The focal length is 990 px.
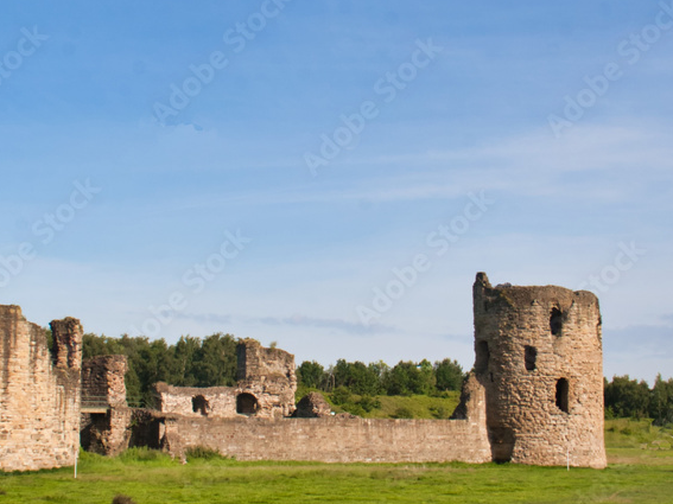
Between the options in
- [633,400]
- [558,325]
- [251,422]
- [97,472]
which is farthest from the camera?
[633,400]

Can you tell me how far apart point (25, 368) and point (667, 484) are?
18128 mm

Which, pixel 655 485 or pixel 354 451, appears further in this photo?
pixel 354 451

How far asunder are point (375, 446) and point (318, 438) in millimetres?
2340

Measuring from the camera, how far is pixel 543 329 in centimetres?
3680

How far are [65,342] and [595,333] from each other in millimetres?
19892

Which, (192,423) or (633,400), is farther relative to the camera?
(633,400)

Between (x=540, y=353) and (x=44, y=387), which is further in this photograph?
(x=540, y=353)

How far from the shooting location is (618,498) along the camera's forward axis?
75.5 feet

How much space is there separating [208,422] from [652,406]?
180 feet

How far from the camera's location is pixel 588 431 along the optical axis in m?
36.8

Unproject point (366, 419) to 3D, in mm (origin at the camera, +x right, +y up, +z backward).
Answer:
(1035, -5873, -34393)

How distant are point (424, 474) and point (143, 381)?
52.3 metres

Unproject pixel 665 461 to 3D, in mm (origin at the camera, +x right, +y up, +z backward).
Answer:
(12910, -8280, -39069)

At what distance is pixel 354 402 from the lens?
67.9m

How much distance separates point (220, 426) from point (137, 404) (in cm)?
3638

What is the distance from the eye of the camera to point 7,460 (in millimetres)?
25973

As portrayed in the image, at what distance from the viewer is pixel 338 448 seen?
110 ft

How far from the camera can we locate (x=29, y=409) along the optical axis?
26703 mm

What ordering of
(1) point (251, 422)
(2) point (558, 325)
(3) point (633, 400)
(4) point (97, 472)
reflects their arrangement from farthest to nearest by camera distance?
(3) point (633, 400) > (2) point (558, 325) > (1) point (251, 422) > (4) point (97, 472)

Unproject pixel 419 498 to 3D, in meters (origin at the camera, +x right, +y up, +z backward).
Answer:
(1.87, -5.58, -22.15)

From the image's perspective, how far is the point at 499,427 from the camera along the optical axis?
37.0 meters

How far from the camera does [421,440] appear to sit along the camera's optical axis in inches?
1391
